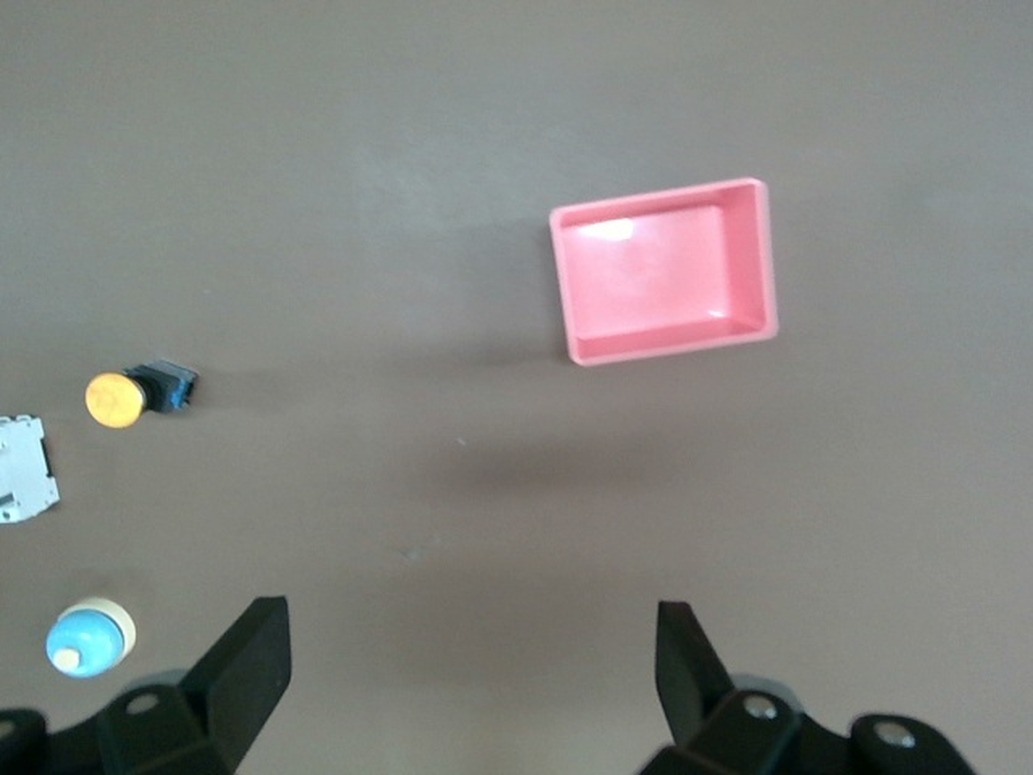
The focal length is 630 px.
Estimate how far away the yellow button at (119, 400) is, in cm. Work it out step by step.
Real size ≈ 4.1 cm
Edge pixels: (86, 400), (146, 400)
Size in the image = 146 - 86 = 60 px
Distance from the camera = focal length · real size / size in the image = 630 · 4.1 / 60 = 43.0 cm
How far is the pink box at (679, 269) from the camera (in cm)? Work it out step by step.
Real size ≈ 15.7 cm
Edge pixels: (561, 287), (770, 256)
Size in the image = √((770 - 561)² + (287 - 256)²) = 211 px
Distance from the camera = focal length · real size / size in the image = 630 · 15.7 / 211 = 46.9 cm
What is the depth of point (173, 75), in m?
0.47
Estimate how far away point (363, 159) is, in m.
0.48
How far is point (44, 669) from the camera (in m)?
0.57
